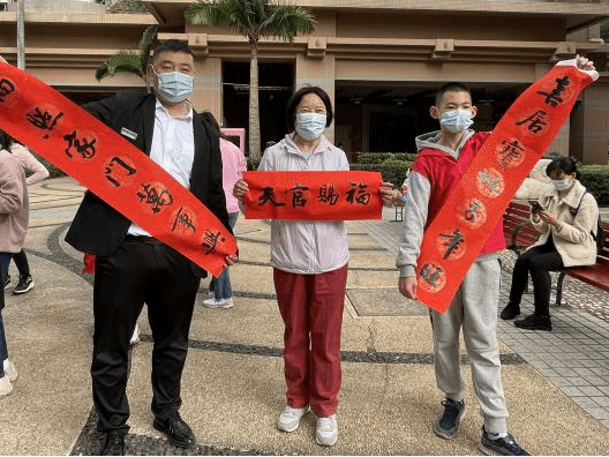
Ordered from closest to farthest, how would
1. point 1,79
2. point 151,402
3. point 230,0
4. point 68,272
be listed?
point 1,79 → point 151,402 → point 68,272 → point 230,0

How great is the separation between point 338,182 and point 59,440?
198cm

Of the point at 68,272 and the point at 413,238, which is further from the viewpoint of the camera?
the point at 68,272

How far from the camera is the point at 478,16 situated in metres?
23.1

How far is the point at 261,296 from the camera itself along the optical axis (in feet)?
19.0

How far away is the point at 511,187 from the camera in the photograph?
296 centimetres

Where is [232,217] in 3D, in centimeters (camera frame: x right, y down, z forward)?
(-73, -11, 560)

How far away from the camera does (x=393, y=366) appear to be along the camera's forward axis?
3.92 meters

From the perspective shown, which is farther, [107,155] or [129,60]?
[129,60]

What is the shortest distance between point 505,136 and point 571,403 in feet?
5.52

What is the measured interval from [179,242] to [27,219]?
7.27 ft

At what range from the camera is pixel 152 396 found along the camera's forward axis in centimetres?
320

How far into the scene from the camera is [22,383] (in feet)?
11.5

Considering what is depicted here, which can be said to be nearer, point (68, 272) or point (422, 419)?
point (422, 419)

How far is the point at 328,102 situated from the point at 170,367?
1.65 metres

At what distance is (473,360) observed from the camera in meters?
2.86

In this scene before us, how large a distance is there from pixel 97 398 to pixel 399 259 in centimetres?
166

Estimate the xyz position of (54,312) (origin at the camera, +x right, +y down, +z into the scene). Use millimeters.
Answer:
(-2288, 766, 5024)

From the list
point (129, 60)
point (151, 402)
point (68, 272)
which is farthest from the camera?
point (129, 60)

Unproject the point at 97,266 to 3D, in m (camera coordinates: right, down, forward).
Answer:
(-0.99, 0.18, 2.63)

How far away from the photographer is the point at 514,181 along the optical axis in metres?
2.97

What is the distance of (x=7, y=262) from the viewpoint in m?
4.08

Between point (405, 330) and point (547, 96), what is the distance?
2362 millimetres
